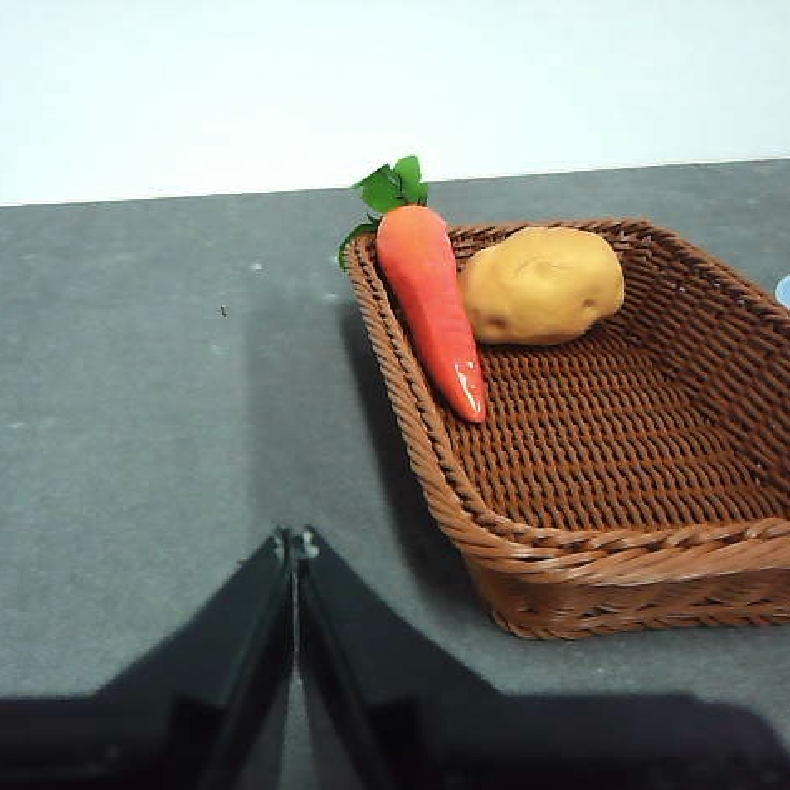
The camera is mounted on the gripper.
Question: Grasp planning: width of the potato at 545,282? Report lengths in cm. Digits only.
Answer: 8.6

